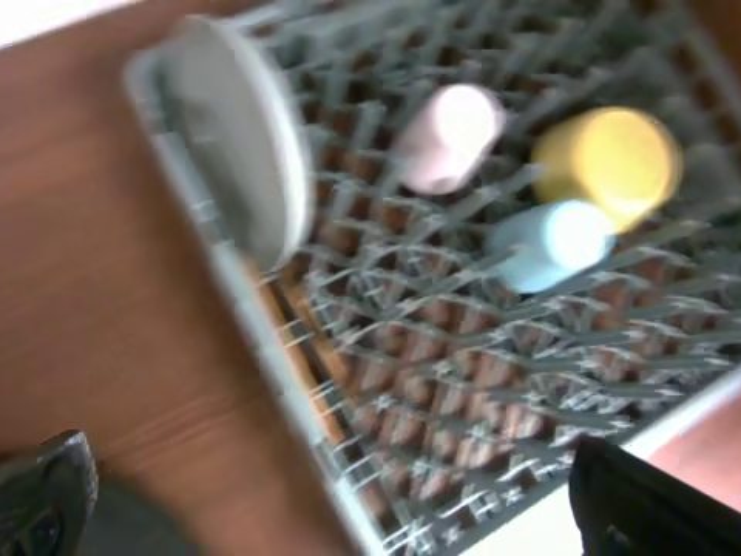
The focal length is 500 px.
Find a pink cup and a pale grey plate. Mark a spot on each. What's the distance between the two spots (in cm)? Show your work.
Pink cup: pixel (448, 132), depth ≈ 39.9 cm
Pale grey plate: pixel (226, 147), depth ≈ 39.5 cm
Offset in the image plane ≈ 17.7 cm
Depth offset = 39.9 - 39.5 = 0.4 cm
Straight-line distance = √(offset in the image plane² + depth offset²) = √(17.7² + 0.4²) = 17.7 cm
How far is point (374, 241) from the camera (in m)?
0.47
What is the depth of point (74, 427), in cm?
42.6
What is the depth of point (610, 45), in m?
0.54
